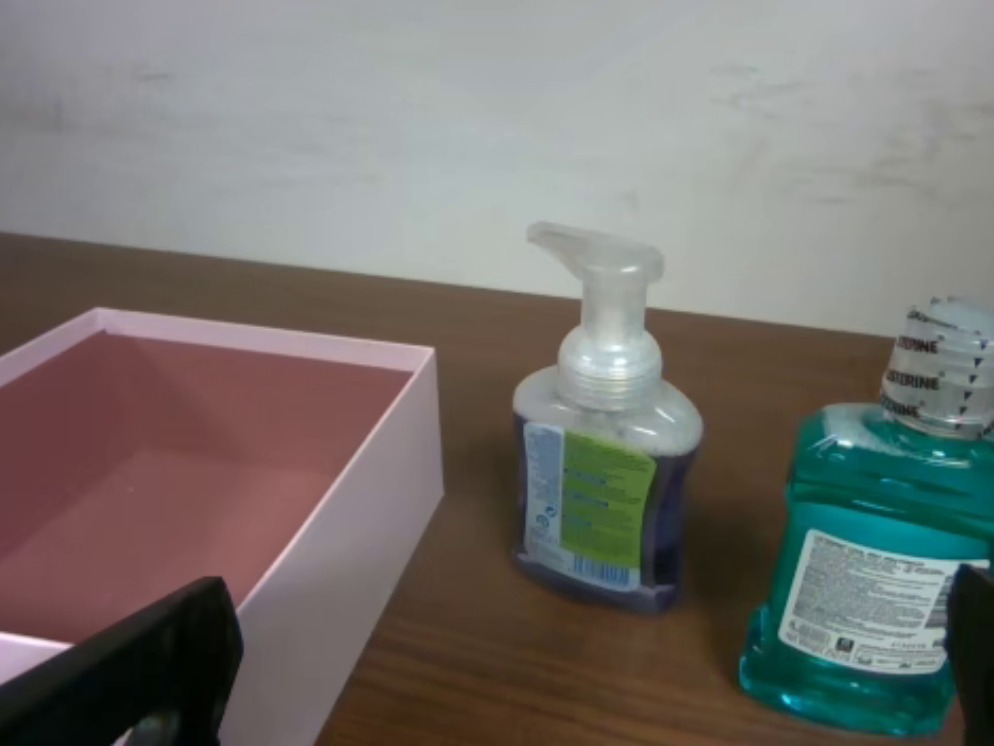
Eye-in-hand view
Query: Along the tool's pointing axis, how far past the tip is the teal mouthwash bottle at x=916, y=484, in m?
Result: 0.103 m
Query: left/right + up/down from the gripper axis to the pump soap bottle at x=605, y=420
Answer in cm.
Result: right: 1.3 cm / down: 6.2 cm
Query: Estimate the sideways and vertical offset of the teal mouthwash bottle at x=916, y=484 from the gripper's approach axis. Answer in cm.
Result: right: 10.5 cm / down: 4.9 cm
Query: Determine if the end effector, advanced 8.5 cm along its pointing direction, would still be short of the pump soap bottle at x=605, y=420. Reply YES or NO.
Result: YES
